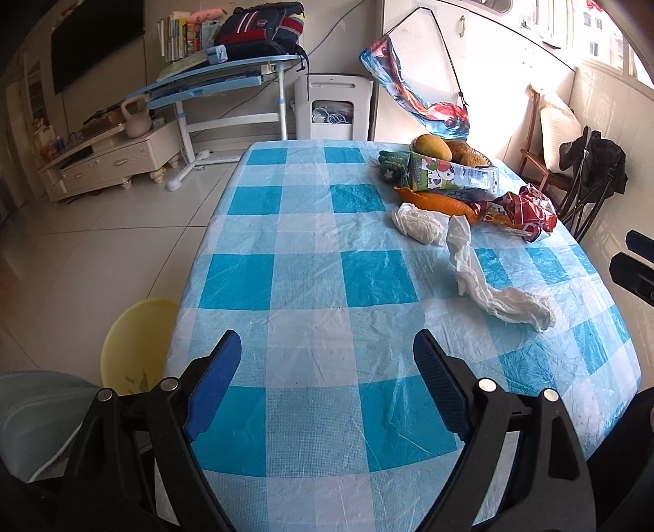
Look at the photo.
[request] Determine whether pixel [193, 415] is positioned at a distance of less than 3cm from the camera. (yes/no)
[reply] No
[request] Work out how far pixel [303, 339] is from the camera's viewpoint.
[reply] Around 15.8cm
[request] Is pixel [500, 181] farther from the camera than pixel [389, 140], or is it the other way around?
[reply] Pixel [389, 140]
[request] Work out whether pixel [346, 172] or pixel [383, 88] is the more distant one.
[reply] Pixel [383, 88]
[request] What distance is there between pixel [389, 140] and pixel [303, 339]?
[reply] Around 122.9cm
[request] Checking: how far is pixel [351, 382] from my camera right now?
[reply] Around 13.9cm
